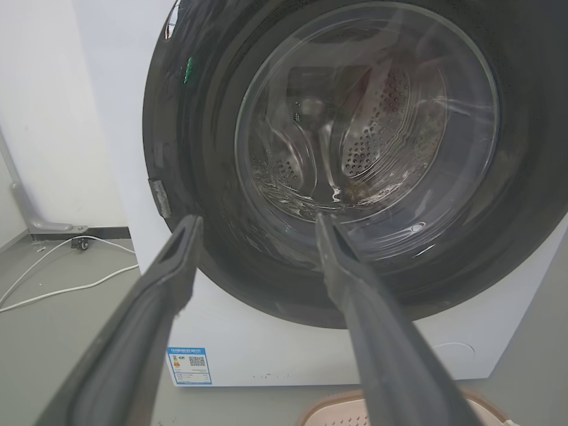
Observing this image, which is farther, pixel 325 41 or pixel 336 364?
pixel 336 364

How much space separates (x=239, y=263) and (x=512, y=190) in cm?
34.3

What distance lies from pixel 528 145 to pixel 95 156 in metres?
1.064

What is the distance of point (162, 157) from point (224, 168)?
2.90 inches

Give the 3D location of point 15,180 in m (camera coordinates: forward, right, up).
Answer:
(0.923, -0.923, 0.112)

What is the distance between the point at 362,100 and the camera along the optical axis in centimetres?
36.8

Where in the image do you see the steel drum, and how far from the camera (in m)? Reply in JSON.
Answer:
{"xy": [379, 119], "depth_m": 0.384}

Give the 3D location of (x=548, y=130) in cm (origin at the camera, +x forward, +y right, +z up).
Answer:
(31.3, 28.3, 8.8)

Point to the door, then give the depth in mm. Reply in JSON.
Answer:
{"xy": [539, 148], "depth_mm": 324}

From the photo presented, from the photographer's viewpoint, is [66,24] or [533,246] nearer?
[533,246]

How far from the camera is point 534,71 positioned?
0.289 meters

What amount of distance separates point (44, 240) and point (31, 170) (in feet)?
0.934

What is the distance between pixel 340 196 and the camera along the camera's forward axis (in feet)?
1.443

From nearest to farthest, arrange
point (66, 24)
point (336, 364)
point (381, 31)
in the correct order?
point (381, 31)
point (336, 364)
point (66, 24)

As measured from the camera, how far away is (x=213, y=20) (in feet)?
0.841

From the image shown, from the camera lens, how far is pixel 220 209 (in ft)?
1.180

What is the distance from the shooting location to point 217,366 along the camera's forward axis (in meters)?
0.522

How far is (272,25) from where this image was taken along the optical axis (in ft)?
0.887

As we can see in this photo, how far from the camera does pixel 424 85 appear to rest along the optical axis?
352mm
